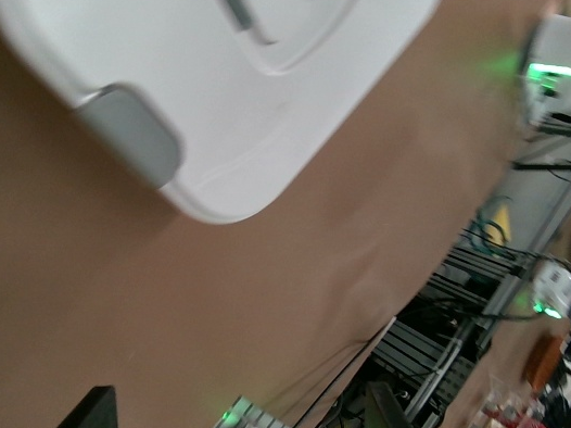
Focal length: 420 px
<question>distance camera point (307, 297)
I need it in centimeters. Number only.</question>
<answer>66.0</answer>
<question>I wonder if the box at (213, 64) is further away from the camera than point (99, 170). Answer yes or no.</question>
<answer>No.</answer>
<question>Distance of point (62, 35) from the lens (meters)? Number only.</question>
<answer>0.207</answer>
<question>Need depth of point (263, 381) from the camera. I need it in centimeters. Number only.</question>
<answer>65.1</answer>
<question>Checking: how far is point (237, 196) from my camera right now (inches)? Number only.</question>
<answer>12.1</answer>
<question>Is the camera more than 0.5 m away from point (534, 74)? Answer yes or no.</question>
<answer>Yes.</answer>
